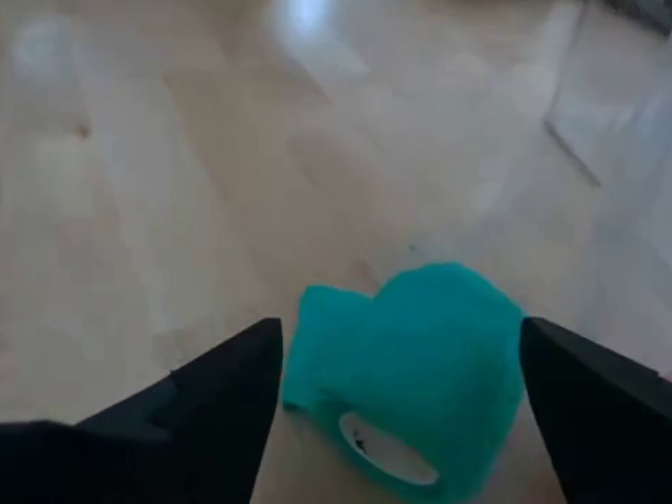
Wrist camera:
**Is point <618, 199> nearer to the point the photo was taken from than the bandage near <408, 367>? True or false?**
false

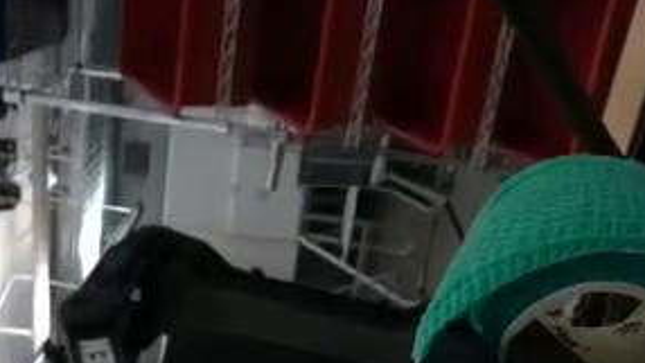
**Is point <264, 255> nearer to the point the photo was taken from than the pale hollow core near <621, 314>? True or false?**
false

